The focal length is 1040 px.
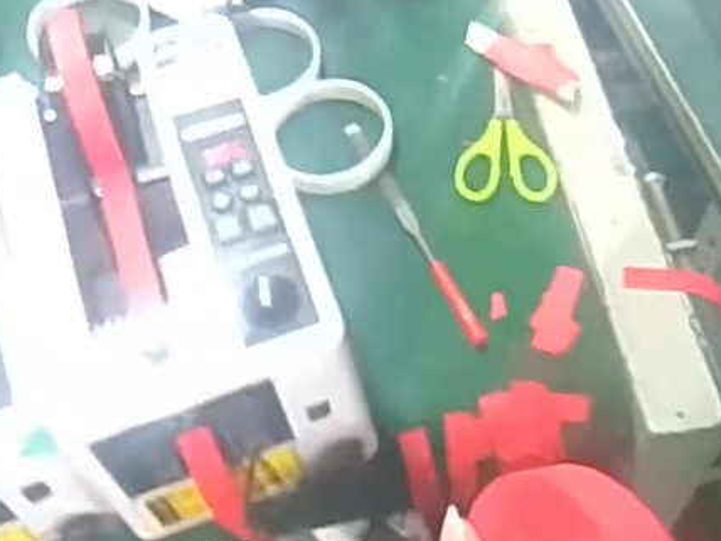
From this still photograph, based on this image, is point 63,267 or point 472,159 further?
point 472,159

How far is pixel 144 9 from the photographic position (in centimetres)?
74.5

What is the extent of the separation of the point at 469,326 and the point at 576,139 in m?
0.15

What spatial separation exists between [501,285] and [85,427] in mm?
270

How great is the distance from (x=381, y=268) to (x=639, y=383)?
167mm

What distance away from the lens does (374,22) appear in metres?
0.73

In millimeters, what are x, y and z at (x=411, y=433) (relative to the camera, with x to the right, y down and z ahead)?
(29, 90, 579)

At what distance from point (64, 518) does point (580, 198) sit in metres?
0.35

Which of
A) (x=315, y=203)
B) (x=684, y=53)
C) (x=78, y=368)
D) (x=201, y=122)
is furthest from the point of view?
(x=684, y=53)

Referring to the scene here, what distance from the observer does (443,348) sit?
607mm

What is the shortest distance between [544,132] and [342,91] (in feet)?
0.46

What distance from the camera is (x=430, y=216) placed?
2.140 feet

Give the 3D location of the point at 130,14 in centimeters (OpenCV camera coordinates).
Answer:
(-16.1, -18.1, 74.1)

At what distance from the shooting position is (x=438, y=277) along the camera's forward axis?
24.72 inches

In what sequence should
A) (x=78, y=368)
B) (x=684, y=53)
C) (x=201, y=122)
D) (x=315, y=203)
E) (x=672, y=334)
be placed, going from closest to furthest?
1. (x=78, y=368)
2. (x=201, y=122)
3. (x=672, y=334)
4. (x=315, y=203)
5. (x=684, y=53)

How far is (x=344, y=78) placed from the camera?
27.95 inches

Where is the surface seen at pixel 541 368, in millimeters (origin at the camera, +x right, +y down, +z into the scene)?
(105, 56, 600)

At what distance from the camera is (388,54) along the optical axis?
0.72 m

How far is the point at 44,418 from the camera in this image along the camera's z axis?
0.46 meters

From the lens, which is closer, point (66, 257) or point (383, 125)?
point (66, 257)

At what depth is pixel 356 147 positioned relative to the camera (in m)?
0.69

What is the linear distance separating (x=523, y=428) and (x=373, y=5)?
327 millimetres

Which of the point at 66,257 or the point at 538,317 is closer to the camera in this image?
the point at 66,257
